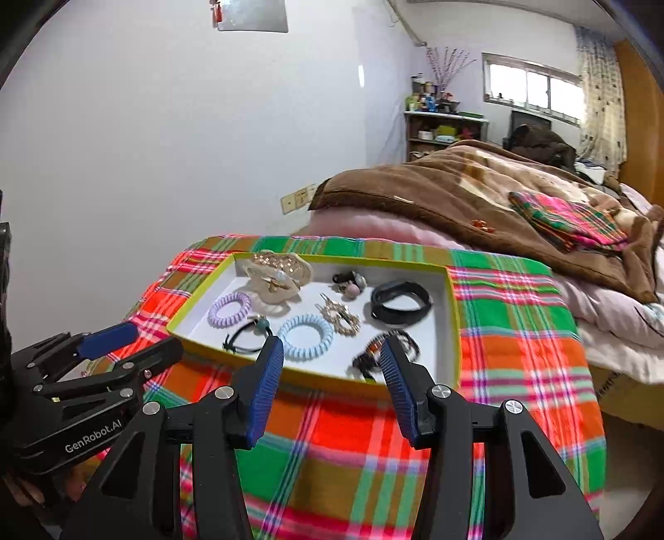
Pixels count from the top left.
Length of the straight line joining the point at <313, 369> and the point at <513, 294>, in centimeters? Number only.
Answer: 25.3
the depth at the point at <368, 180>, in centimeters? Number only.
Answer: 53.1
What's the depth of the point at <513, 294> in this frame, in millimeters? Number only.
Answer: 257
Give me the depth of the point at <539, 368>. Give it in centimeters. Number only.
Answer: 17.3
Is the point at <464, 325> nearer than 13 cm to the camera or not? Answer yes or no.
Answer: No.
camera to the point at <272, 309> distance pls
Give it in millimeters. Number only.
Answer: 281
